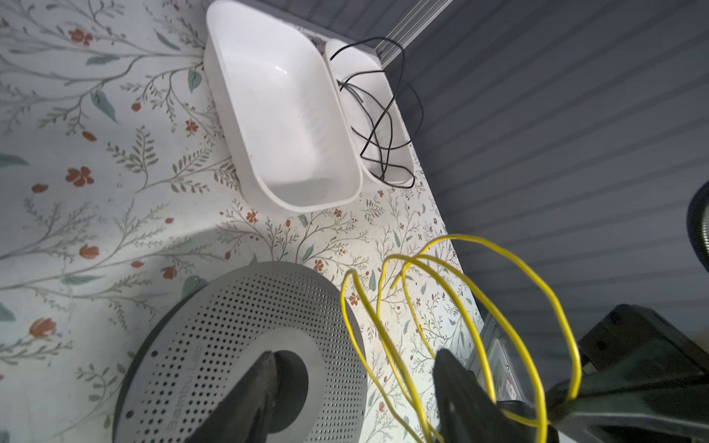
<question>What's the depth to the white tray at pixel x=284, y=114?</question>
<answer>37.4 centimetres.</answer>
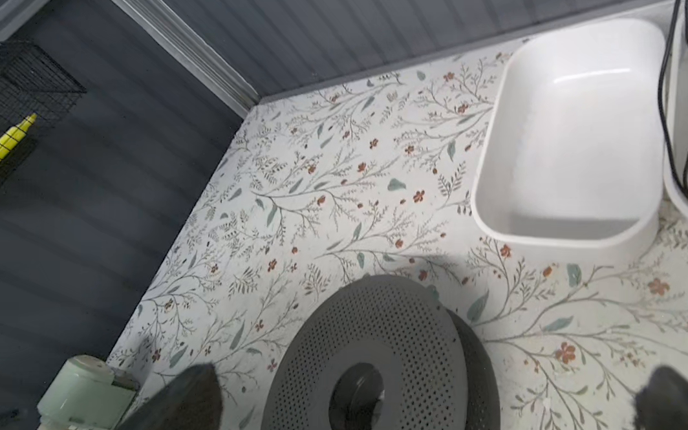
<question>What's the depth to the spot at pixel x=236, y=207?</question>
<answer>79.3 centimetres.</answer>
